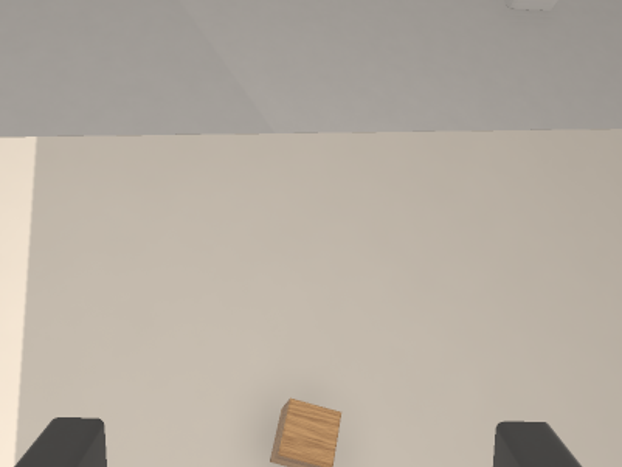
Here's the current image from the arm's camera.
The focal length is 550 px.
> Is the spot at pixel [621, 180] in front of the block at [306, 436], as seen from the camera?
Nope
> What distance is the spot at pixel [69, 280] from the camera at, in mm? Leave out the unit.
440
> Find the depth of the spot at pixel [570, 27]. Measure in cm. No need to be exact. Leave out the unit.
221
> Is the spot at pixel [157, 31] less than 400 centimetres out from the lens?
Yep
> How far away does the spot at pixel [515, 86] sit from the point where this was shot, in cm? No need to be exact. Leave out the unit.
196
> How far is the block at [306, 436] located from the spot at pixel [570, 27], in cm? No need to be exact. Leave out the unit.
232
